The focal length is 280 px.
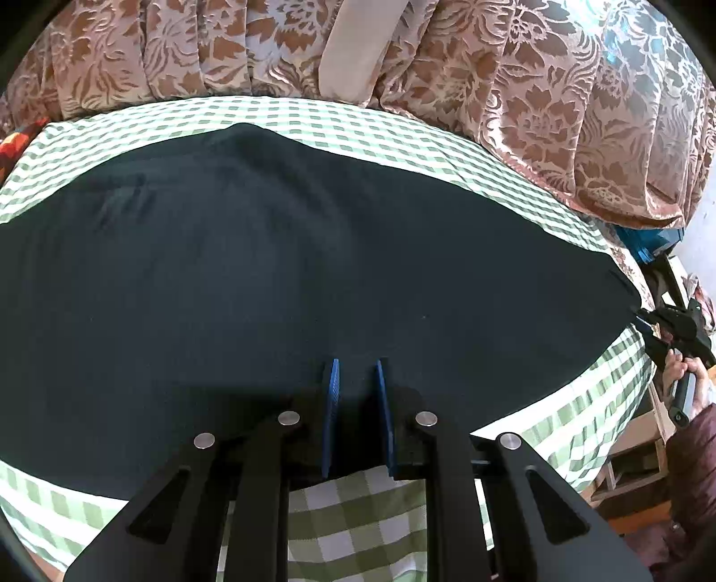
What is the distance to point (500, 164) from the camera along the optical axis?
0.443 meters

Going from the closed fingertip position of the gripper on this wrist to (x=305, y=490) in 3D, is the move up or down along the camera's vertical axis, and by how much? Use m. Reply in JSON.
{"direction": "down", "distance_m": 0.048}

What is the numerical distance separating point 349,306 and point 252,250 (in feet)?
0.202

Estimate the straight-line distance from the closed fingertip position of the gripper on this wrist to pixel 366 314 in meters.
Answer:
0.030

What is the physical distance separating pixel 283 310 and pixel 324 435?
0.239ft

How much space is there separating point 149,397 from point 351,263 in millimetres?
127

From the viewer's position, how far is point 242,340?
118mm

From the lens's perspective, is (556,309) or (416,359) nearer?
(416,359)

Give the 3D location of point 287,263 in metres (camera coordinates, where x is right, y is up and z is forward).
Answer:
(-0.038, 0.019, 0.143)

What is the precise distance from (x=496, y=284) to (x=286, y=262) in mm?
140

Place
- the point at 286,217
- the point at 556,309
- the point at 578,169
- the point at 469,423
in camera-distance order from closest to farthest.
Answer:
the point at 469,423 → the point at 286,217 → the point at 556,309 → the point at 578,169

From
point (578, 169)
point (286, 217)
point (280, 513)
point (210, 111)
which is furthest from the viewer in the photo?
point (578, 169)

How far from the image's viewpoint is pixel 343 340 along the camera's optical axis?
0.131m

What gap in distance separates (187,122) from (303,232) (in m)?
0.261

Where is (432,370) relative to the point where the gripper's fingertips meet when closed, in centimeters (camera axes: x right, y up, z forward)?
(3.8, -0.1, 0.3)

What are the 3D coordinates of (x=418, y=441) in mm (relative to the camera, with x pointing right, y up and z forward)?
(17, -41, 71)

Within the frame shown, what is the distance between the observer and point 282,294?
0.135 m

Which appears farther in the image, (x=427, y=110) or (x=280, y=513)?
(x=427, y=110)

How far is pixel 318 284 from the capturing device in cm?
14.2

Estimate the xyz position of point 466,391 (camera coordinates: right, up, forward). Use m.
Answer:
(0.058, -0.049, 0.133)

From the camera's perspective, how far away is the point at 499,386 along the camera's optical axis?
141mm

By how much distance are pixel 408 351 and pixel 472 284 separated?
0.233ft

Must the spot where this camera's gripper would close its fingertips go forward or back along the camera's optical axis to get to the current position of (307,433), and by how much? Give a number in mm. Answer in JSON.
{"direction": "back", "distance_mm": 58}

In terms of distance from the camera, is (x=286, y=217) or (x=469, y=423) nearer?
(x=469, y=423)

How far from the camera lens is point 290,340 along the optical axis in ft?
0.410

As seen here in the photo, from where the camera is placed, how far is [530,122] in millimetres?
372

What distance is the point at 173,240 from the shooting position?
132 millimetres
